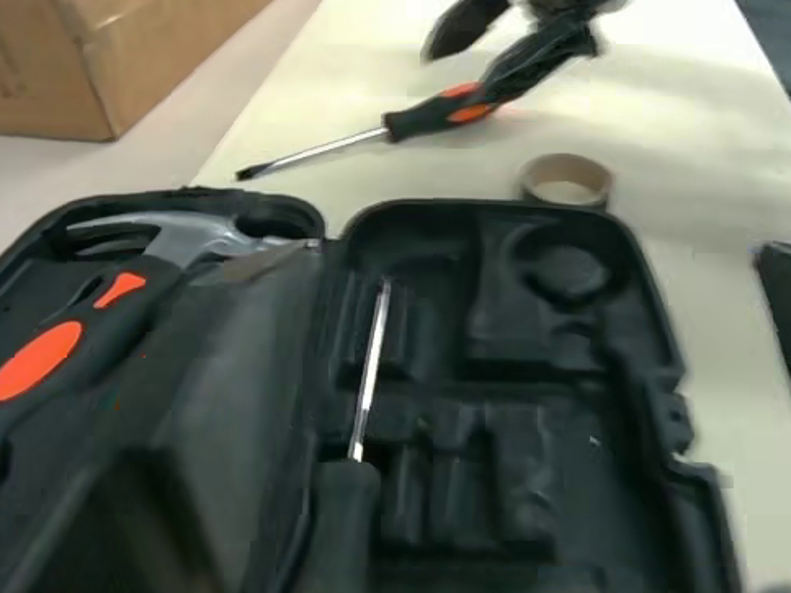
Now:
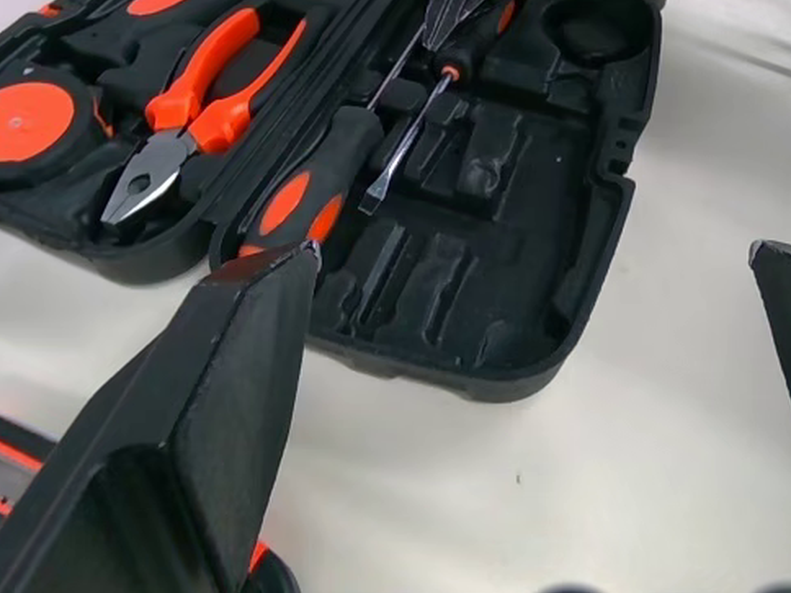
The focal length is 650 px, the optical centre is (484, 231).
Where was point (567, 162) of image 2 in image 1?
[605, 442]
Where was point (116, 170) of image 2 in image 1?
out of view
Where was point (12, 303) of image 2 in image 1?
out of view
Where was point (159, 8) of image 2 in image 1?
[31, 382]
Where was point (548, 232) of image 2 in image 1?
[632, 560]
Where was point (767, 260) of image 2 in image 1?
on the gripper
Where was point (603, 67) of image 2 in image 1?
[599, 310]
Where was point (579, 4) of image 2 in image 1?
[537, 236]
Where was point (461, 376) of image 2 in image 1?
out of view
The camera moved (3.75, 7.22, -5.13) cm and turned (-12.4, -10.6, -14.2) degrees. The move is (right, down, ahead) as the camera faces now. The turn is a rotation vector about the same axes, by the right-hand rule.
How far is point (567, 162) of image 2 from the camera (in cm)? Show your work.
Same point in image 1: (605, 442)
Lens distortion: small
Without the rotation = (605, 442) rotated by (12.4, 10.6, 14.2) degrees = (686, 339)
Shift in y = 339 − 162 = 177 px
Pixels from centre = 339 − 231 = 108 px
Depth = (focal length × move down − pixels from centre × move ahead) / shift = (650 × 7.22 − 108 × (-5.13)) / 177 = (4693 − (-554.04)) / 177 = 5247.04 / 177 = 29.6 cm
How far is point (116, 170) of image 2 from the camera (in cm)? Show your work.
Same point in image 1: out of view, so can't triangulate
Estimated depth ≈ 25.4 cm
